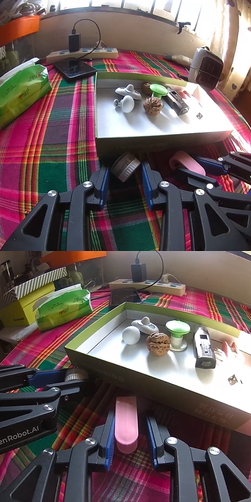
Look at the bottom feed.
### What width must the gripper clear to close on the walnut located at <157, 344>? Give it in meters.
0.029

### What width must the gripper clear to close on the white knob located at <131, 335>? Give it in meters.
0.025

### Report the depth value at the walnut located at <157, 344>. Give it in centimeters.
16.0

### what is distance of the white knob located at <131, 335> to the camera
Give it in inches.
7.2

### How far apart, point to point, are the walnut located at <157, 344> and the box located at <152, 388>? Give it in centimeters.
6.4

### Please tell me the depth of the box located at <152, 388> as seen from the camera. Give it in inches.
4.8

